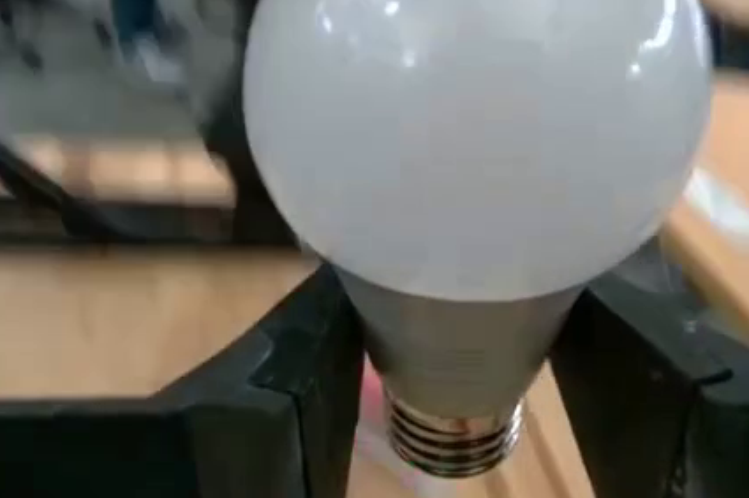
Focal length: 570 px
Query: The bulb at (476, 71) within 0.03 meters of the fingers' ends?
[A] No
[B] Yes
Result: [A] No
